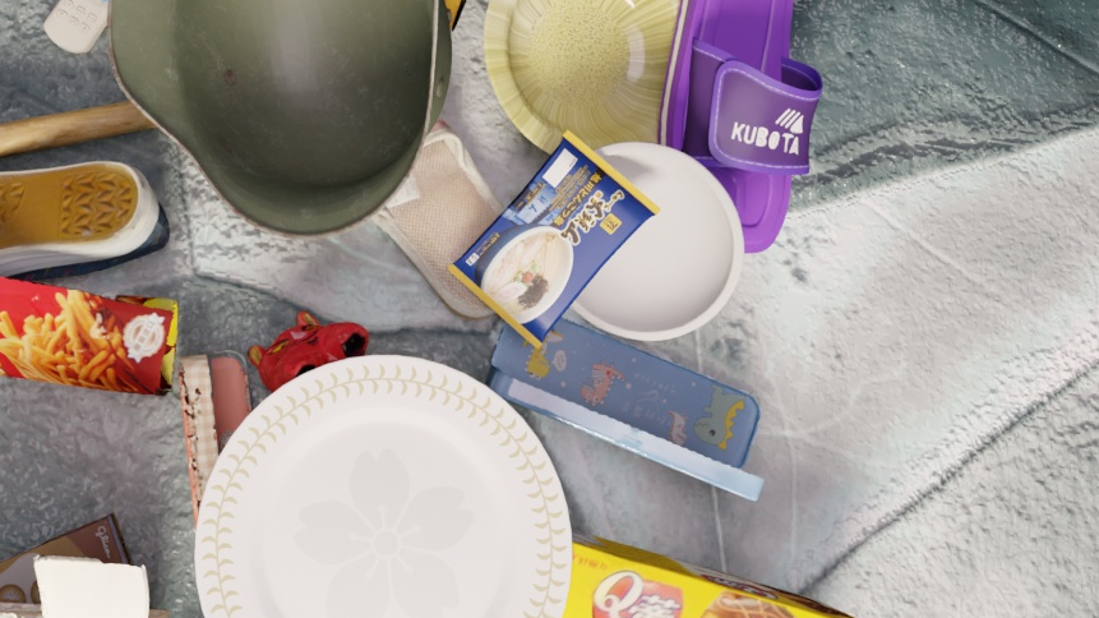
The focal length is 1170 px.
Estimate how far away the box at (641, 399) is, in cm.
85.4
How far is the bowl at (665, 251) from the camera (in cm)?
87.0
